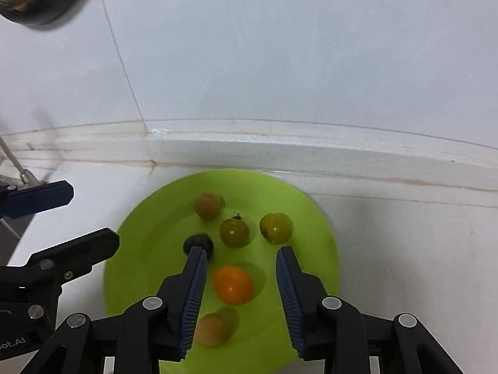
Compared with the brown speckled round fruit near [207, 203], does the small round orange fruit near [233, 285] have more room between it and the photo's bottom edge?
no
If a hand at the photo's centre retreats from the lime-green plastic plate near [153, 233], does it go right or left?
right
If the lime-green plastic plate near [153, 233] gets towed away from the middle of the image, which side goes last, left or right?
right
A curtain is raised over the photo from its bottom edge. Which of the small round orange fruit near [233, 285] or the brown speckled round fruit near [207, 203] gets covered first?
the small round orange fruit
